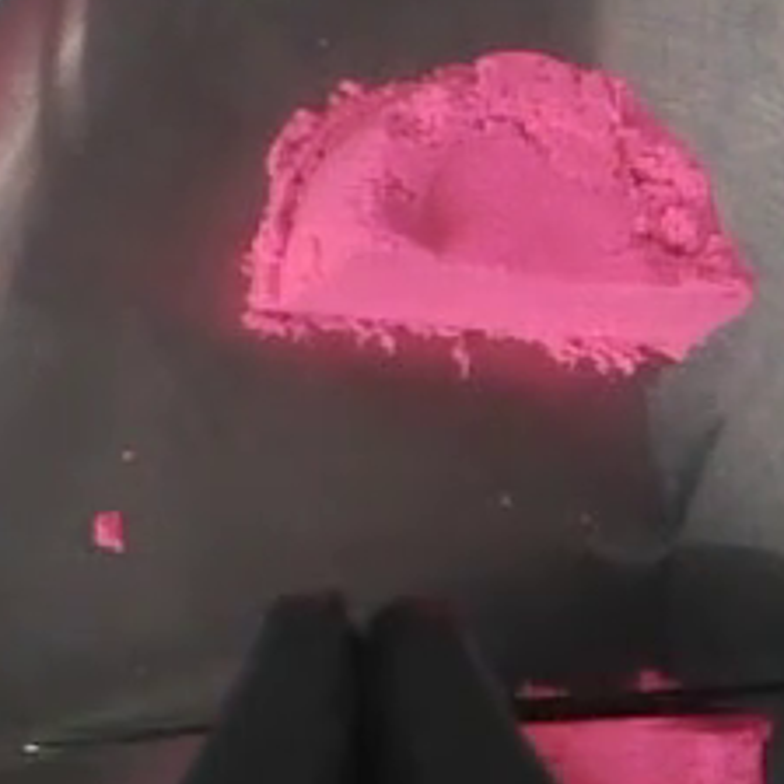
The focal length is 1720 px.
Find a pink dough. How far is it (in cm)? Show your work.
Position in the image: (505, 194)
Edges: (272, 179), (721, 227)
Apparent size = √((721 − 272)² + (227 − 179)²) = 452 px
True size ≈ 6.6 cm
Depth = focal length × true size / apparent size = 1720 × 6.6 / 452 = 25.1 cm
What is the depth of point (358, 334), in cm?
25.2
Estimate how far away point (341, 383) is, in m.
0.25
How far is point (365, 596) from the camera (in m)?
0.24
